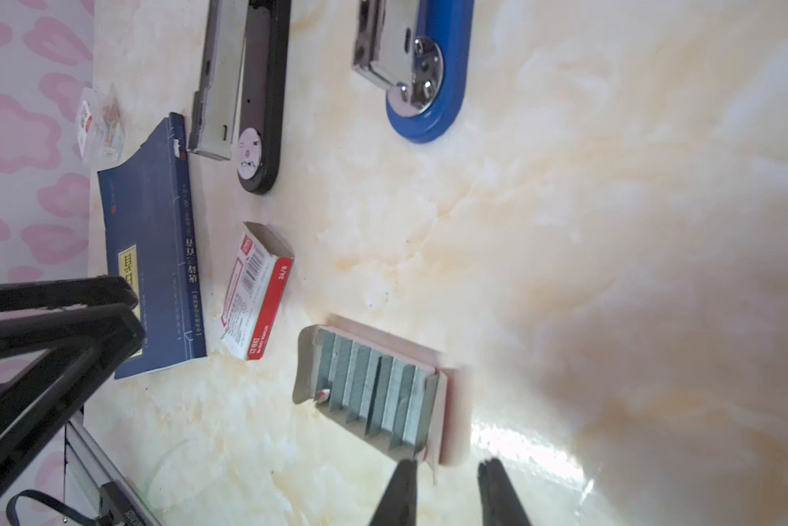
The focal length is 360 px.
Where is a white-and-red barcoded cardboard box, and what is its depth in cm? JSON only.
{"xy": [262, 266], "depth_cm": 20.4}
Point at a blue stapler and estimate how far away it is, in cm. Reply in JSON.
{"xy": [412, 45], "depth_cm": 13.0}
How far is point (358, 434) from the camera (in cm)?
16.2
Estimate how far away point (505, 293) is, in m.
0.131
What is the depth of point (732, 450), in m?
0.094
